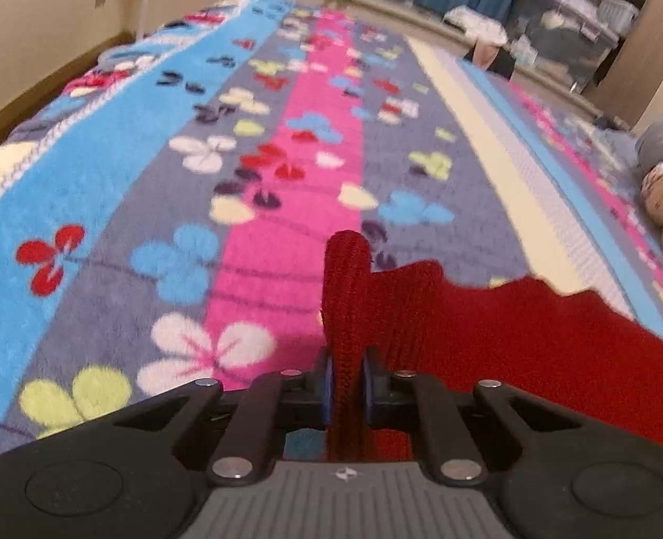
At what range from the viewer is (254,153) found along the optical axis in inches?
15.43

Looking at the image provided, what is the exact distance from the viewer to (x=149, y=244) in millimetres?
263

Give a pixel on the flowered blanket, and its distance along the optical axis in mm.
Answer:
(151,203), 292 mm

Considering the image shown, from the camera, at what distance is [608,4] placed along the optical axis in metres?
1.58

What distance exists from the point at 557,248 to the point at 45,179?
59.1 cm

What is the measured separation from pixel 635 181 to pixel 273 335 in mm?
1417

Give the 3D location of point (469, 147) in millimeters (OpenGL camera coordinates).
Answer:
(232, 206, -606)

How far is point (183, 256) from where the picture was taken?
26.7cm

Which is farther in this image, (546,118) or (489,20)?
(489,20)

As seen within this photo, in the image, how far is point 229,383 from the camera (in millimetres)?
215

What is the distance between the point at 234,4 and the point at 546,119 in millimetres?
1050

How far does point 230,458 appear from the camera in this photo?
2.46 inches

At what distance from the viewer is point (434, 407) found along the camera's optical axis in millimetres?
81

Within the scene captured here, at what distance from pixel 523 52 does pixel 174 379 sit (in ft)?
7.35

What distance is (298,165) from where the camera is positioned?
40.0 cm

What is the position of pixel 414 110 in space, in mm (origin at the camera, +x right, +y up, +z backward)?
(146, 285, -644)

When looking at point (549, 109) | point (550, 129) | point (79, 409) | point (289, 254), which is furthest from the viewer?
point (549, 109)

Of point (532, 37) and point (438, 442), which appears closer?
point (438, 442)
